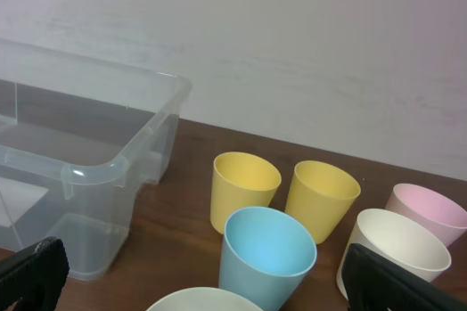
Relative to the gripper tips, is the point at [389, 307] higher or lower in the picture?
Lower
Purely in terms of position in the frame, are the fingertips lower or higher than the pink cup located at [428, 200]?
Lower
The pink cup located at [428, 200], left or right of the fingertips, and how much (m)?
0.274 to the right
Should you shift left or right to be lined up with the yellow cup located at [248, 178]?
right
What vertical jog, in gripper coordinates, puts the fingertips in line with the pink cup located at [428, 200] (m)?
0.118 down
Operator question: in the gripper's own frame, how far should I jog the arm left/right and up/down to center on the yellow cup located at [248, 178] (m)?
0.057 to the right, 0.098 down
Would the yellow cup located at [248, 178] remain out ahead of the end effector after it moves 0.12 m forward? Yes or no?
Yes
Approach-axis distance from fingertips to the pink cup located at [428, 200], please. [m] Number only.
0.225
